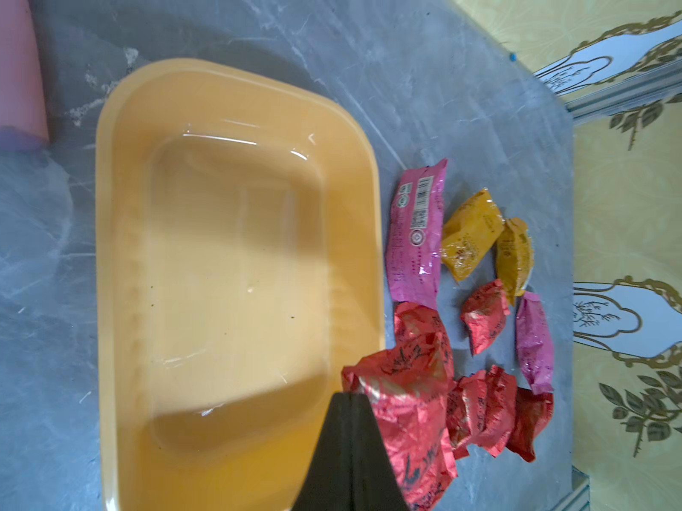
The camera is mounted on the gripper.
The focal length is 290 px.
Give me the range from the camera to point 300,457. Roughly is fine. 8 inches
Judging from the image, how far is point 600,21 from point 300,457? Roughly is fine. 27 inches
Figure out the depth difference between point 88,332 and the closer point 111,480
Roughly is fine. 2 inches
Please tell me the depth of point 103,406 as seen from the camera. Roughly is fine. 5 inches
